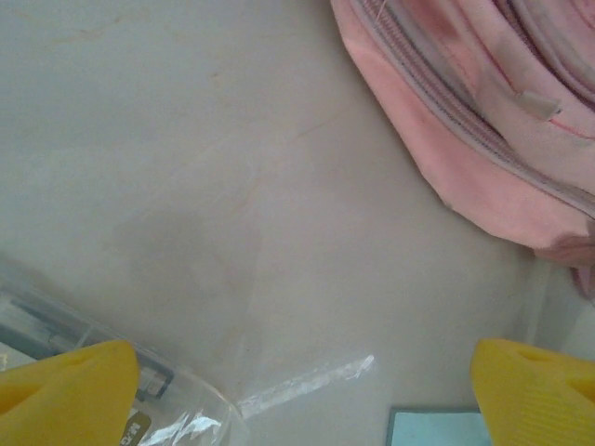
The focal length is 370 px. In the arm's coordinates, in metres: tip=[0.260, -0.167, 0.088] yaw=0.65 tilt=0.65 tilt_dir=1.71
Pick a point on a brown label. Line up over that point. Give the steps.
Brown label: at (137, 426)
Where the gripper would land: (249, 315)
Error right in the image ≈ -0.045 m
Error up in the image ≈ -0.039 m
Image right, in the arm's axes = (cos(yaw), sin(yaw)) = (cos(0.65), sin(0.65)) = (0.796, 0.605)
Image up, in the arm's axes = (-sin(yaw), cos(yaw)) = (-0.605, 0.796)
Move = error right × image right + error up × image up = -0.045 × (0.796, 0.605) + (-0.039) × (-0.605, 0.796) = (-0.012, -0.058) m
New position = tip + move = (0.260, -0.167) + (-0.012, -0.058) = (0.248, -0.225) m
Distance to move = √((-0.012)² + (-0.058)²) = 0.059 m
Lined up before moving (within 0.02 m)? 0.059 ≥ 0.02, so no
